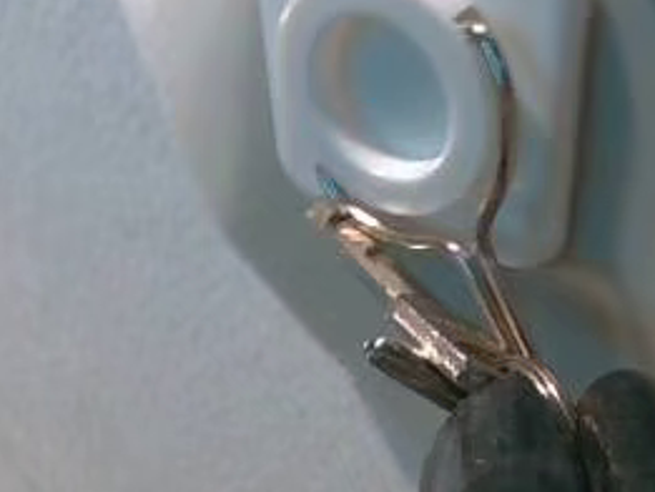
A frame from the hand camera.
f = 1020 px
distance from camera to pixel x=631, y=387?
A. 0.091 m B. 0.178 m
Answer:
A.
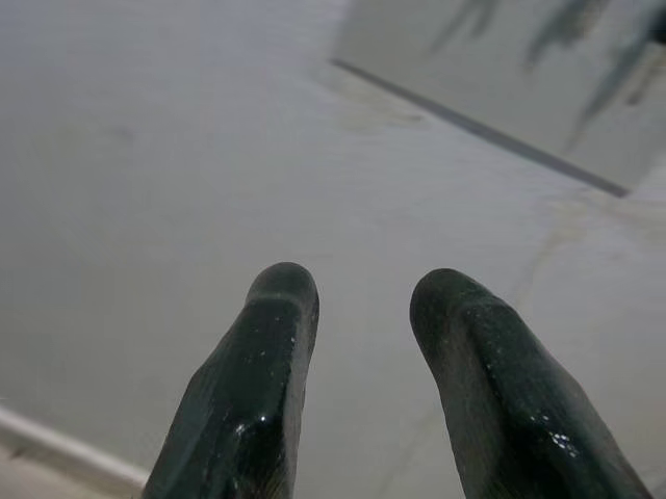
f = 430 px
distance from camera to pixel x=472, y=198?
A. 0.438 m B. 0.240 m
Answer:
A.
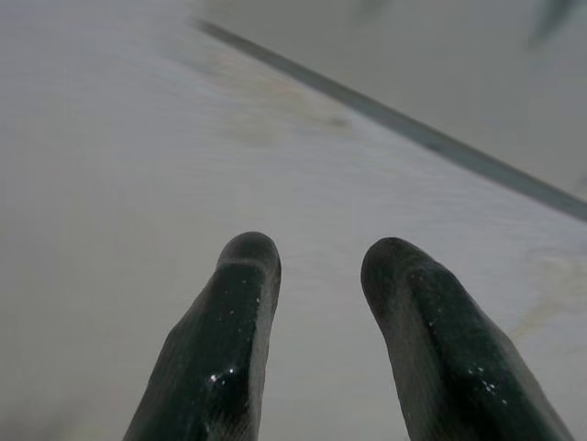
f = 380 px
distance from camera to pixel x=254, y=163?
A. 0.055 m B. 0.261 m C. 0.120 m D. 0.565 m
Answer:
B.
